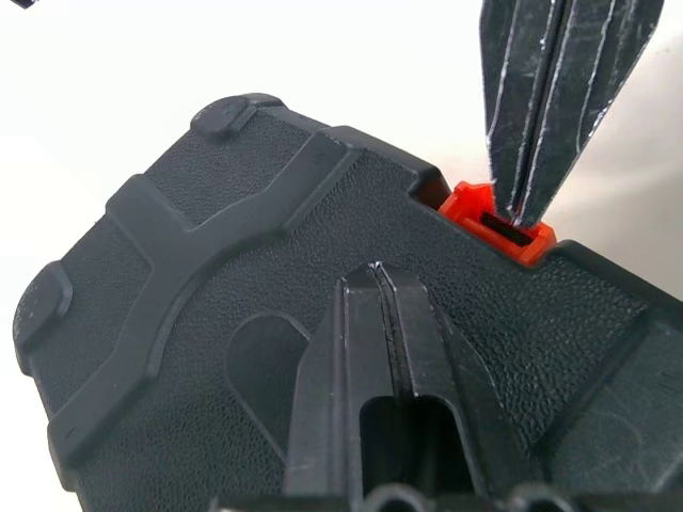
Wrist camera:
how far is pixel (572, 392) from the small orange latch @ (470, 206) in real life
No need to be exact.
Approximately 5 cm.
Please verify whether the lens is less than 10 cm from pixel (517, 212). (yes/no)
Yes.
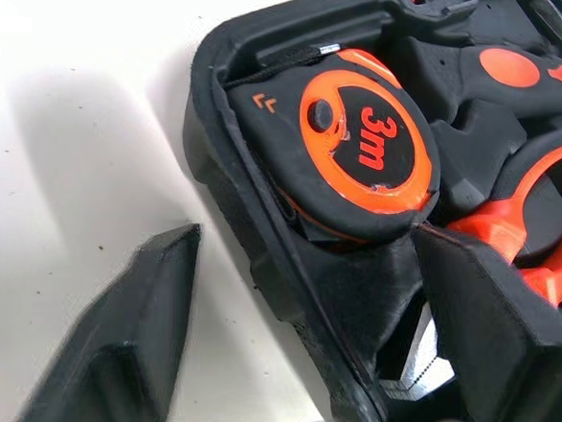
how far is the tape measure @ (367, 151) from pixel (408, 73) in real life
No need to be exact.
Approximately 5 cm.
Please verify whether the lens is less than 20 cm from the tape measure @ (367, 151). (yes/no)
Yes.
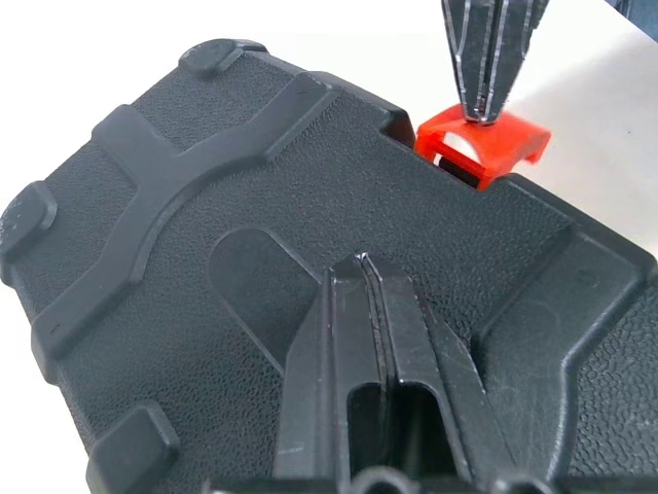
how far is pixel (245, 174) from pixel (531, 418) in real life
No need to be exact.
Approximately 10 cm.
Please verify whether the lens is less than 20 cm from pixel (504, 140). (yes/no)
Yes.
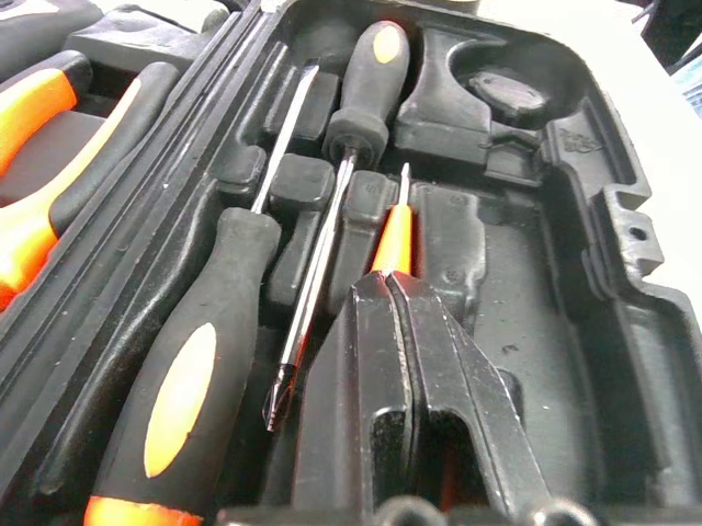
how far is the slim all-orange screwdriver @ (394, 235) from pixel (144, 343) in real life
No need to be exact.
Approximately 7 cm.
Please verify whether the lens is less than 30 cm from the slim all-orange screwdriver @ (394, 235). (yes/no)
Yes.
